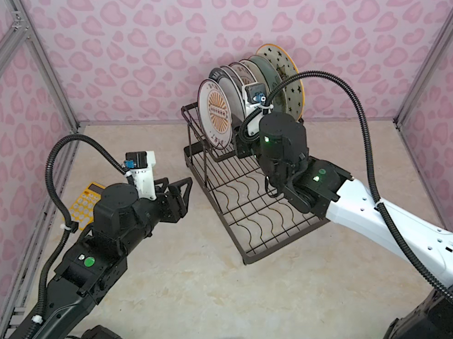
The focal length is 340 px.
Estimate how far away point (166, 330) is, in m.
0.803
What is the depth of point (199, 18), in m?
0.979
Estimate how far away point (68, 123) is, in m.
1.234
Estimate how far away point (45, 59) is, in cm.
103.9
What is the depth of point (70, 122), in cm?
123.2
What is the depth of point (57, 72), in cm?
109.9
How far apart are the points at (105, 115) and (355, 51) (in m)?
0.871
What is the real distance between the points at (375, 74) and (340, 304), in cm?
71.8
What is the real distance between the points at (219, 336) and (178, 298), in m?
0.132
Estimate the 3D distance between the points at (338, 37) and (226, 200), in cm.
58.8
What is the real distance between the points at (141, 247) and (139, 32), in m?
0.616
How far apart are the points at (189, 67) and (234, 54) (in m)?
0.148
